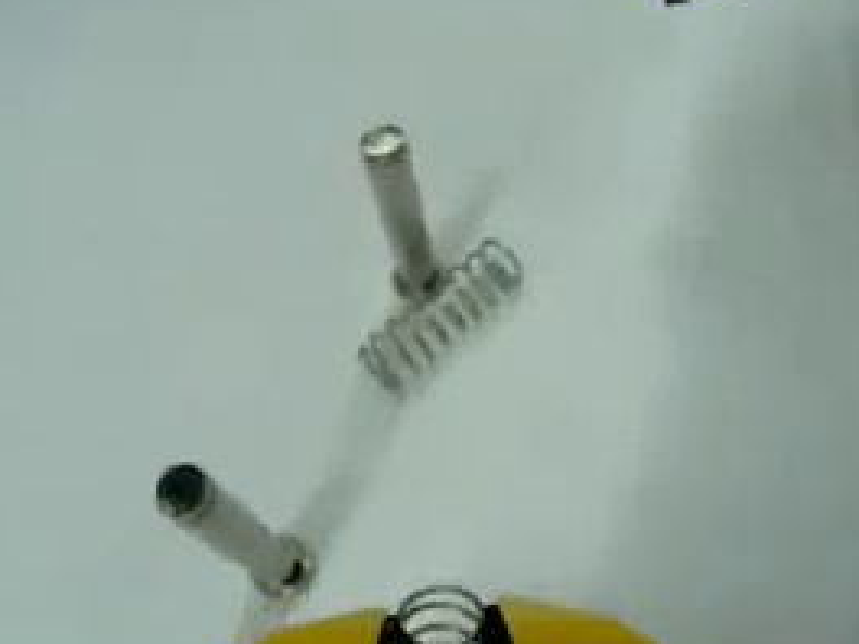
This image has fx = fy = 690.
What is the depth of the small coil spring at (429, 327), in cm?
19.7
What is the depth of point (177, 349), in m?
0.207
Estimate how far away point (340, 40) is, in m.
0.300
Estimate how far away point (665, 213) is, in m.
0.210
